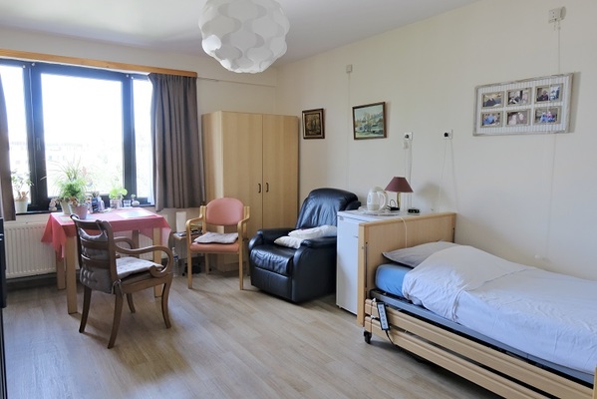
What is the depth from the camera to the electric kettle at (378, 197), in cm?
340.1
